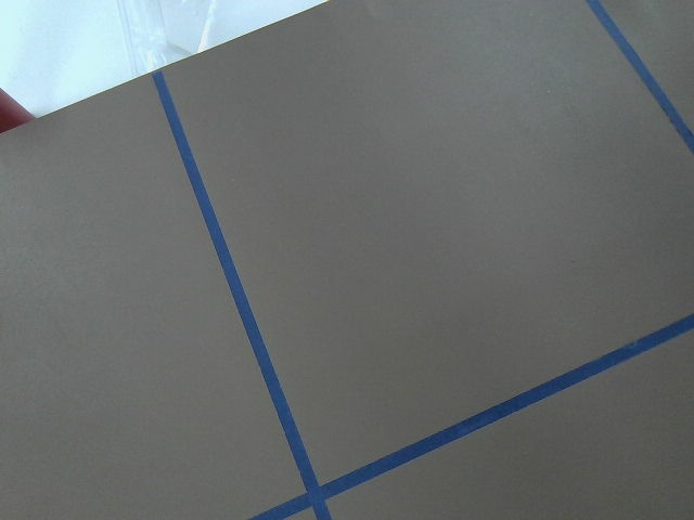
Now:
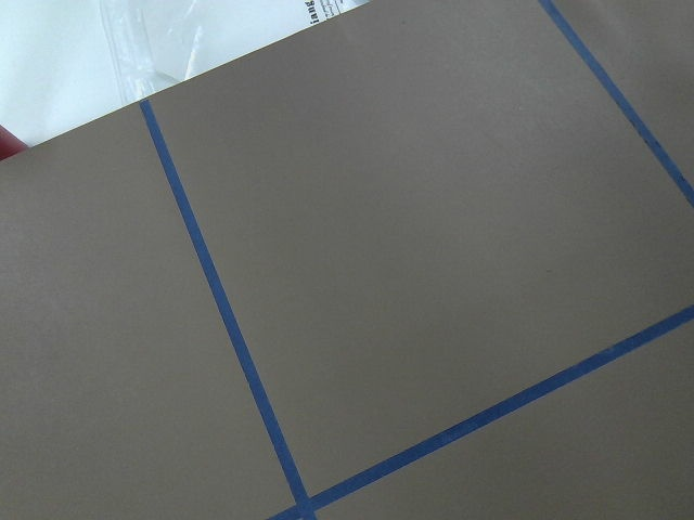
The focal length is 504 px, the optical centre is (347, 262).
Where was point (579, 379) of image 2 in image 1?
[601, 373]
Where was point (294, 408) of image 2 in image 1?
[306, 394]
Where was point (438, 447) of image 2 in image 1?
[454, 439]
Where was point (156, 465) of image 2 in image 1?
[164, 448]
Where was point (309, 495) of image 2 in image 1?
[320, 483]
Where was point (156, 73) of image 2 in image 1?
[169, 45]
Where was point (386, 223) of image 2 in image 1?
[406, 207]
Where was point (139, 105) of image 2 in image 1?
[151, 77]
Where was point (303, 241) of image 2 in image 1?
[319, 222]
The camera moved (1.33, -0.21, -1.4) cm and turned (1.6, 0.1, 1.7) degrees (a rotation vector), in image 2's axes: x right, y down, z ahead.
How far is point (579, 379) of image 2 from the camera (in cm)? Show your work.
Match in image 1: (601, 373)
Lens distortion: small
Corrected for the turn = (601, 373) rotated by (-1.6, -0.1, -1.7) degrees = (605, 380)
Parallax in x = 605 − 579 = 26 px
Pixels from centre = 605 − 347 = 258 px
Depth = (focal length × move right − pixels from centre × move ahead) / parallax = (504 × 1.33 − 258 × (-1.4)) / 26 = (670.32 − (-361.2)) / 26 = 1031.52 / 26 = 39.7 cm
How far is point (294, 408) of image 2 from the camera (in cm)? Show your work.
Match in image 1: (306, 394)
Lens distortion: small
Corrected for the turn = (306, 394) rotated by (-1.6, -0.1, -1.7) degrees = (309, 410)
Parallax in x = 309 − 294 = 15 px
Pixels from centre = 309 − 347 = -38 px
Depth = (focal length × move right − pixels from centre × move ahead) / parallax = (504 × 1.33 − (-38) × (-1.4)) / 15 = (670.32 − 53.2) / 15 = 617.12 / 15 = 41.1 cm
